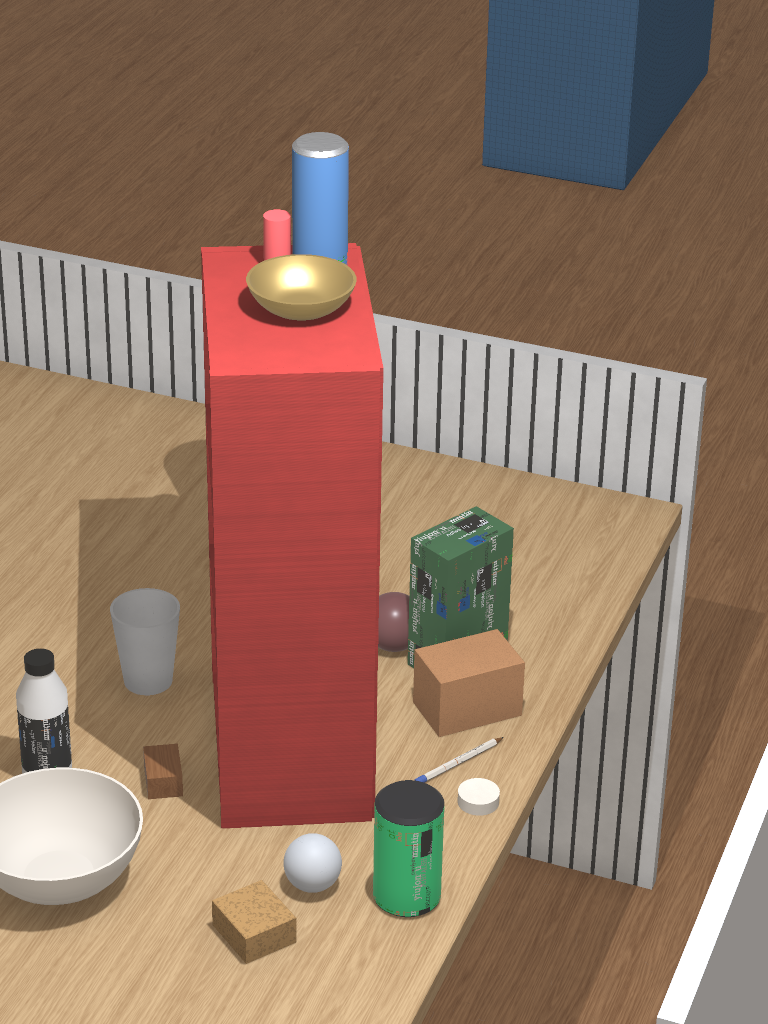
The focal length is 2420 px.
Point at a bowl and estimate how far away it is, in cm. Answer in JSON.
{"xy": [301, 285], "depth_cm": 228.7}
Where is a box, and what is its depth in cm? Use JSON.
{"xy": [254, 921], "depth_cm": 227.1}
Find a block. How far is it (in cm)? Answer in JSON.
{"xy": [163, 771], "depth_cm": 246.6}
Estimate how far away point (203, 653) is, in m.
2.684
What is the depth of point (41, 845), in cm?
239.7
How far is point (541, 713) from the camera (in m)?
2.603
